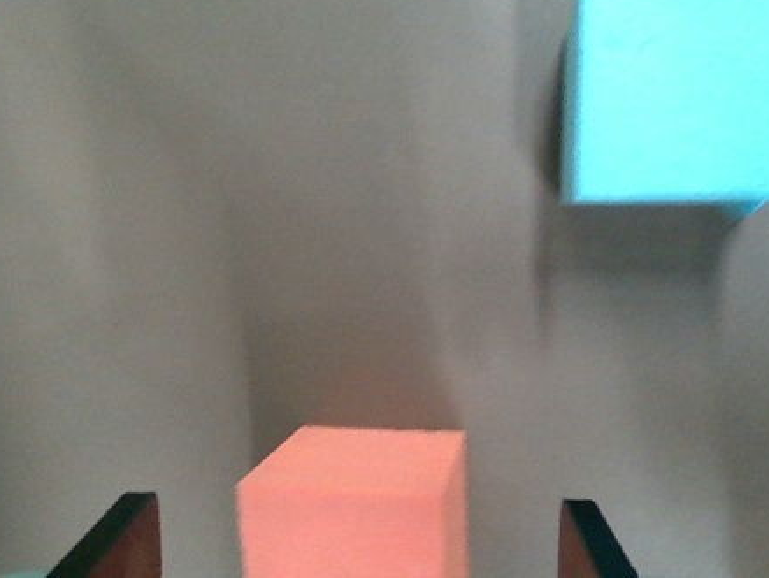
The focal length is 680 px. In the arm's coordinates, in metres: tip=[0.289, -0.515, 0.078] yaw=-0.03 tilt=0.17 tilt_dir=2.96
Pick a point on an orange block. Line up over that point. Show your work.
Orange block: at (355, 549)
Going straight down, the gripper lands at: (391, 476)
Error right in the image ≈ -0.009 m
Error up in the image ≈ -0.019 m
Image right, in the arm's axes = (cos(yaw), sin(yaw)) = (cos(-0.03), sin(-0.03)) = (1.000, -0.030)
Image up, in the arm's axes = (-sin(yaw), cos(yaw)) = (0.030, 1.000)
Move = error right * image right + error up * image up = -0.009 * (1.000, -0.030) + (-0.019) * (0.030, 1.000) = (-0.010, -0.019) m
New position = tip + move = (0.289, -0.515) + (-0.010, -0.019) = (0.279, -0.534) m
Distance to move = sqrt((-0.010)^2 + (-0.019)^2) = 0.021 m
Already lined up (within 0.02 m)? 0.021 >= 0.02, so no
